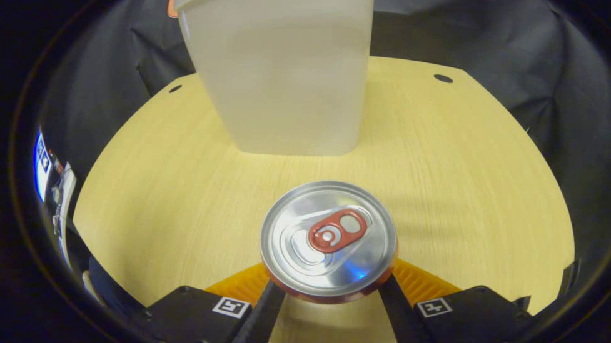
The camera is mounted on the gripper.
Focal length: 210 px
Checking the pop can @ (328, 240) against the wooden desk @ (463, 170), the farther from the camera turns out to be the wooden desk.
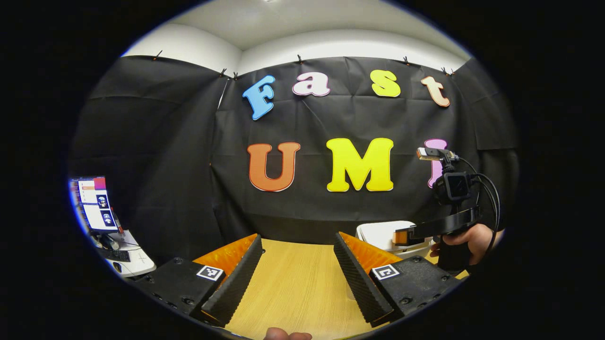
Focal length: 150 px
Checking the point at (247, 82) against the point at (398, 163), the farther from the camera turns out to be the point at (247, 82).
